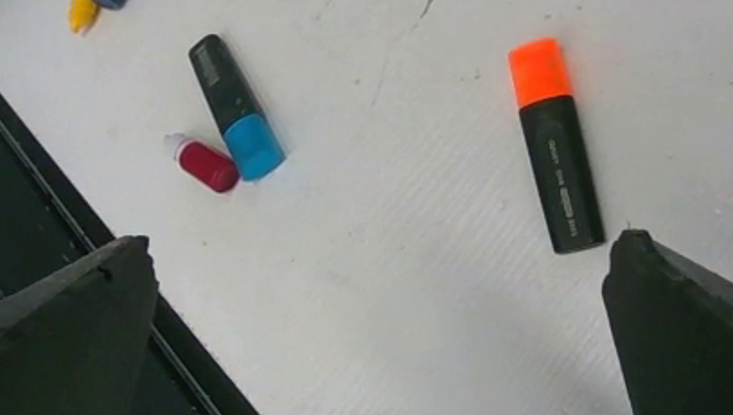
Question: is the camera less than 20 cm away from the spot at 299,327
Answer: Nope.

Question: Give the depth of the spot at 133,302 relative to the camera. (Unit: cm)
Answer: 13.9 cm.

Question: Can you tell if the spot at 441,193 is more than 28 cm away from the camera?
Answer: Yep.

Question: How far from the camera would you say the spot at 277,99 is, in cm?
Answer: 46.7 cm.

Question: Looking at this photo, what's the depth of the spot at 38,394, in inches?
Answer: 4.0 in.

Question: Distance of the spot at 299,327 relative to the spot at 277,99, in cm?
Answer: 13.7 cm.

